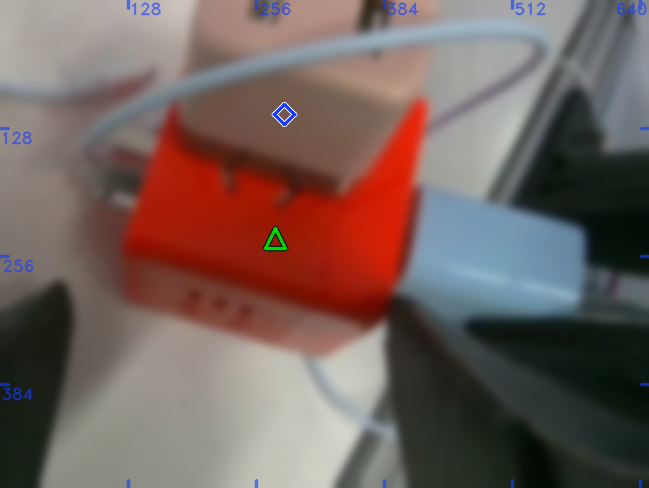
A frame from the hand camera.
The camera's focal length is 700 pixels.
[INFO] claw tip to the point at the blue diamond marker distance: 4.4 cm
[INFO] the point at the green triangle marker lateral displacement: 1.0 cm right
